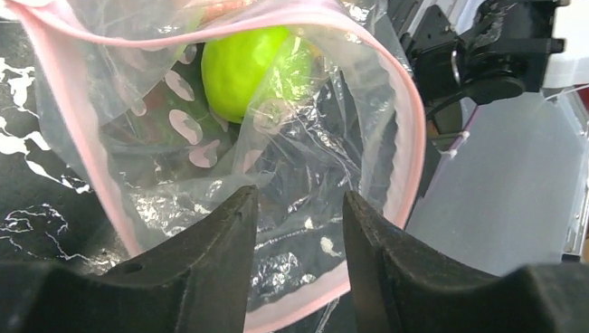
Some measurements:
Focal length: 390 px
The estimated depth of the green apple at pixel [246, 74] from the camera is 9.8 inches.
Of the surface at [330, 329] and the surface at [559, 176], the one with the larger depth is the surface at [559, 176].
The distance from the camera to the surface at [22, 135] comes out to 9.1 inches.
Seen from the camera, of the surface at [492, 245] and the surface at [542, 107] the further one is the surface at [542, 107].
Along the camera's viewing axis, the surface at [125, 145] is 10.1 inches out.
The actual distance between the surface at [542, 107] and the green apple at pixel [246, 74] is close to 24.1 inches.
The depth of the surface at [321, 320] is 14.0 inches.
